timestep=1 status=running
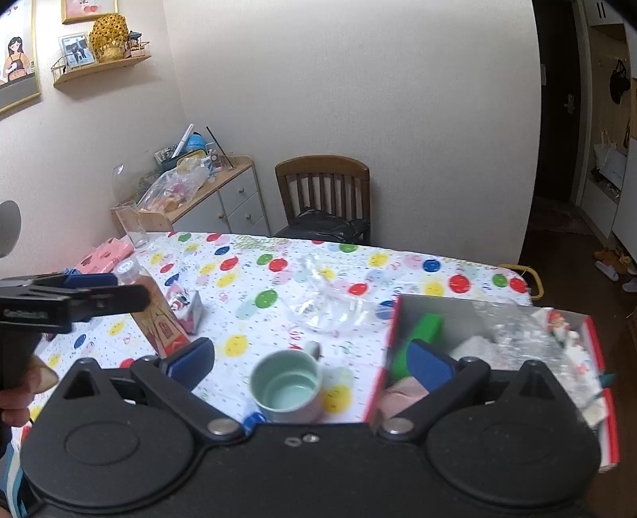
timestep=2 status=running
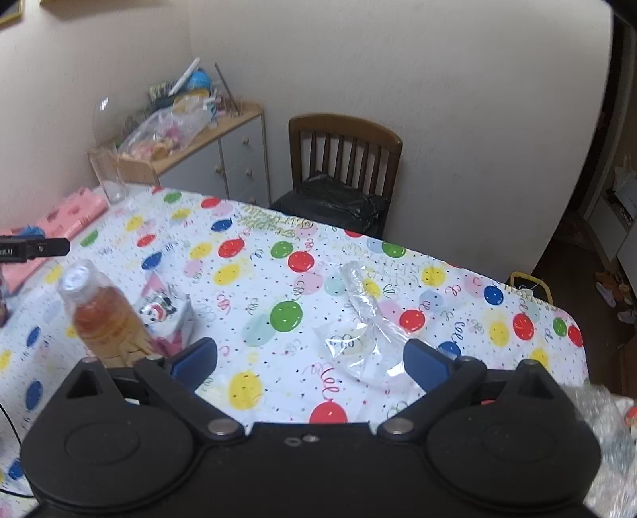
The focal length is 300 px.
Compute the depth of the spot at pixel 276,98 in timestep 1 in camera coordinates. 111.0 cm
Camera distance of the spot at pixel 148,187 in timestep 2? 66.3 cm
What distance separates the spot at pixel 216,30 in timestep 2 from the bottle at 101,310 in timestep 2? 120.7 cm
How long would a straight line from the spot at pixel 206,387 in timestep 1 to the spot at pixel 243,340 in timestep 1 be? 10.6 cm
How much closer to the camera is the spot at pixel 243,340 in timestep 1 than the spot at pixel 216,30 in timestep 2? 36.6 cm
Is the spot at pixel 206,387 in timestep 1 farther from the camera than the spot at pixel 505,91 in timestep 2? no
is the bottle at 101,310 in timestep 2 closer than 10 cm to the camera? no
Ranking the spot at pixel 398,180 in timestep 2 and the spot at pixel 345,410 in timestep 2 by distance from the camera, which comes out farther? the spot at pixel 398,180 in timestep 2
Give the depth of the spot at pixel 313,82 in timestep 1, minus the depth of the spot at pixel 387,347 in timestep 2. 66.3 cm
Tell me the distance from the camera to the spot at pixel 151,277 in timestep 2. 39.5 cm
